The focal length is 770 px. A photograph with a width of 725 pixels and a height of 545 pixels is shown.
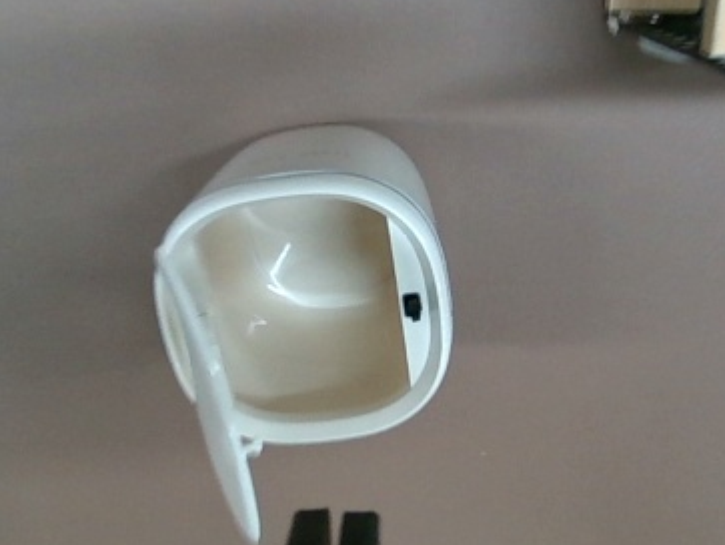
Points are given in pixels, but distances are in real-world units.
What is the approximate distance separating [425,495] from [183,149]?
0.997ft

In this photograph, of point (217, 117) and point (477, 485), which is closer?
point (217, 117)

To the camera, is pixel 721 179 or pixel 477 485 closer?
pixel 721 179

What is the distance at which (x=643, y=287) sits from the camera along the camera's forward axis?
50.1 cm

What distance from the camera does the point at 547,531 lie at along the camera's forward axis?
58.3 centimetres

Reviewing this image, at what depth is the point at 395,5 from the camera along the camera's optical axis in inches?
17.28

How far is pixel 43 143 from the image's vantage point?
479 millimetres

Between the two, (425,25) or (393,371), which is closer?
(393,371)

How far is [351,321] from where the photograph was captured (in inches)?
19.25

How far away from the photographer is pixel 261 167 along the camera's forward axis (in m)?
0.38

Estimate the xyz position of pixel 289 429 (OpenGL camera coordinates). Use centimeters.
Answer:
(-3.6, -7.7, -38.2)

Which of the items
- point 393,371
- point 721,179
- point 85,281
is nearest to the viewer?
point 393,371

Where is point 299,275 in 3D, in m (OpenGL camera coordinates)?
(-0.040, -0.002, -0.500)

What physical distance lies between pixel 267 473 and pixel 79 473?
0.457 feet

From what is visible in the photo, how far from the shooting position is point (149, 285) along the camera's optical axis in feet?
1.69

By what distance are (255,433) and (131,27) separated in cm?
24.5

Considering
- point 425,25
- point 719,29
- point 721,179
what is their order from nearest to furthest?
point 719,29 → point 425,25 → point 721,179

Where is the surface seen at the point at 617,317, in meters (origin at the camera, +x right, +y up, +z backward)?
(0.171, -0.030, -0.511)

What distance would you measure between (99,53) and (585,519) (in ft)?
1.54

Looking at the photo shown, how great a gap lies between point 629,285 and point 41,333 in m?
0.40

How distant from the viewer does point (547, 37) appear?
1.451ft

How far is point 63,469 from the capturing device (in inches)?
22.63

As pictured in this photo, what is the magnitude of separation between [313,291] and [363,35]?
16.3 cm
